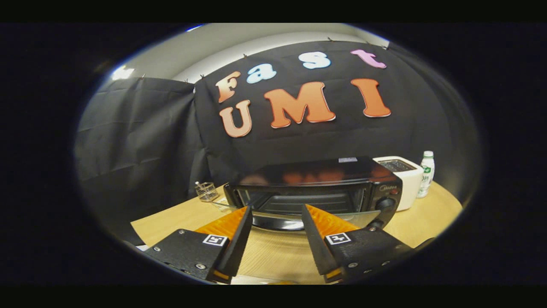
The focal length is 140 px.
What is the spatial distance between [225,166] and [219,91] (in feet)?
2.35

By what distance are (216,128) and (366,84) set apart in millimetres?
1125

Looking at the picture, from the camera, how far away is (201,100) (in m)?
1.02

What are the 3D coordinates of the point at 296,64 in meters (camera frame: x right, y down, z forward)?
(0.120, -0.687, 0.678)

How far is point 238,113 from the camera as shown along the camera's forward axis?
3.022ft

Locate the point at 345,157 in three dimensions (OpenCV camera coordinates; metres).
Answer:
(0.389, -0.016, 0.732)

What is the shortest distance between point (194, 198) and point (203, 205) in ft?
0.61

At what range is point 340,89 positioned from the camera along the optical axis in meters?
0.63

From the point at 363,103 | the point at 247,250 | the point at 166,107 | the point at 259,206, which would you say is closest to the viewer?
the point at 247,250

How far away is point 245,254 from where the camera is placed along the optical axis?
0.26m

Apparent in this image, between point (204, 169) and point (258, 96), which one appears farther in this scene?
point (204, 169)

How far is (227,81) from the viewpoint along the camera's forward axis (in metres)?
0.89

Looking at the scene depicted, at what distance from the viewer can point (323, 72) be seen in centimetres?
63.6

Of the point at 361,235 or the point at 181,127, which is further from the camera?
the point at 181,127

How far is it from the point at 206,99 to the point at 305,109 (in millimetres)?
858

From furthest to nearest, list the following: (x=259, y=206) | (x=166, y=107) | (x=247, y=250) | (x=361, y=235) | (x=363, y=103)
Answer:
(x=166, y=107) > (x=363, y=103) > (x=259, y=206) > (x=247, y=250) > (x=361, y=235)

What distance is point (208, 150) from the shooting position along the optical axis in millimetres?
1125

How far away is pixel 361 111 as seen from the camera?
2.052 ft

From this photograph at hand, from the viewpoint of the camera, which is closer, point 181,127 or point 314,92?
point 314,92

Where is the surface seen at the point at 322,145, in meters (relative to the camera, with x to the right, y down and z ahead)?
(0.260, -0.094, 0.765)

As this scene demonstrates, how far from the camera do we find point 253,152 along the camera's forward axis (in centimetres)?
95.6

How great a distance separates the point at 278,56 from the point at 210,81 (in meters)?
0.66

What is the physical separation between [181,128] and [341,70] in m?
1.27
